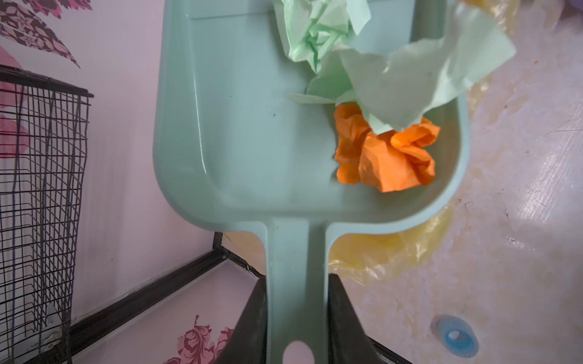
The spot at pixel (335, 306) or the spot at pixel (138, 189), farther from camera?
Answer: spot at pixel (138, 189)
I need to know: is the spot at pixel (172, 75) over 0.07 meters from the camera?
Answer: Yes
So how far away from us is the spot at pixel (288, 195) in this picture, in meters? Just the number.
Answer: 0.119
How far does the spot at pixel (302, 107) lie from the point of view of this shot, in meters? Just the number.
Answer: 0.119
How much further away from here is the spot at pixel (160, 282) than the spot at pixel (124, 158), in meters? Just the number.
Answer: 0.087
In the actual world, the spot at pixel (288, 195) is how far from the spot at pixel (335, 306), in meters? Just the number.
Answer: 0.058
